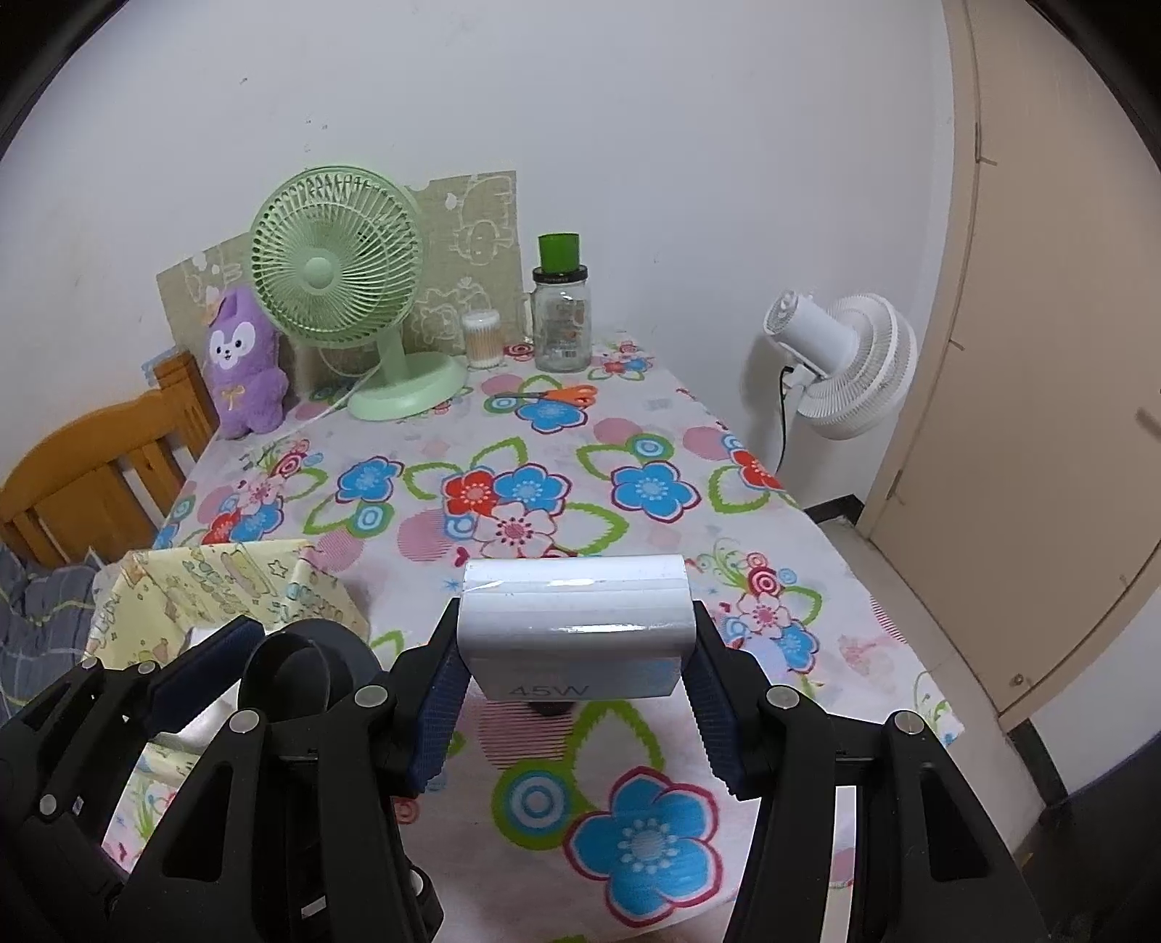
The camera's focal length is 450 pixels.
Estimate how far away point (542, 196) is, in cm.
54.9
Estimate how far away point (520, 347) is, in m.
0.668
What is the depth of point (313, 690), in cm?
10.9
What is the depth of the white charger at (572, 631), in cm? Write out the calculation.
True size ~ 5.5 cm
Endpoints: (457, 634), (695, 628)
Size in the image = sqrt((695 - 457)**2 + (634 - 628)**2) = 238 px
Distance from the camera = focal length * true size / size in the image = 450 * 5.5 / 238 = 10.4 cm
